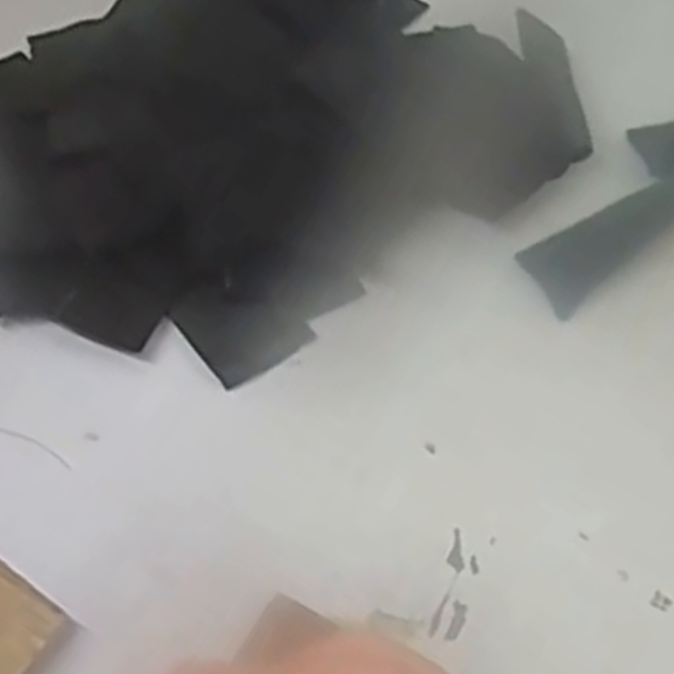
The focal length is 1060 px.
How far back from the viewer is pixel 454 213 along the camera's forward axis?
1.856 ft

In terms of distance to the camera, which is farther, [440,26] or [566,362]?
[440,26]

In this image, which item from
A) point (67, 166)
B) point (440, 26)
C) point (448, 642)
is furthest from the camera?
point (440, 26)

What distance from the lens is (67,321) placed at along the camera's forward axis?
530 millimetres

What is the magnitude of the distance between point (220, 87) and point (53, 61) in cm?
11.9

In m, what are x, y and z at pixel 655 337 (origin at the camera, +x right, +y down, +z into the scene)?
(0.165, 0.000, 0.544)

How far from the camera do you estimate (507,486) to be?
0.499 meters

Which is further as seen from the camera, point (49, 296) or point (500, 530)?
point (49, 296)

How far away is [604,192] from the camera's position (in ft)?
1.900

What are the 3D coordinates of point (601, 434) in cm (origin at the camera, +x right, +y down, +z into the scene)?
(13.0, 4.8, 51.4)

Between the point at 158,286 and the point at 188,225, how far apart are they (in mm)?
36

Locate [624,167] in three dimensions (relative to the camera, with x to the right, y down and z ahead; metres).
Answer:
(0.161, -0.095, 0.590)

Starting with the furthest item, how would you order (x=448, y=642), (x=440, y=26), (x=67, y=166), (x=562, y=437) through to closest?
(x=440, y=26) → (x=67, y=166) → (x=562, y=437) → (x=448, y=642)

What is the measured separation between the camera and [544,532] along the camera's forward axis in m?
0.488

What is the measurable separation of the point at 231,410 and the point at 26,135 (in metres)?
0.209

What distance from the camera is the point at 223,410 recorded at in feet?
1.705

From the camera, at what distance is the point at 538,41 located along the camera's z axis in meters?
0.631

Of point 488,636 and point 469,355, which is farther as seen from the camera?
point 469,355

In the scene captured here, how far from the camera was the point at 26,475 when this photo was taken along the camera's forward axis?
502 millimetres

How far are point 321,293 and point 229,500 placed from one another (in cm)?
11.9

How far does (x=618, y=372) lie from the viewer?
533 mm

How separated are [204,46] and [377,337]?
20.7 cm

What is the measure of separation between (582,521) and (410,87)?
26.1cm
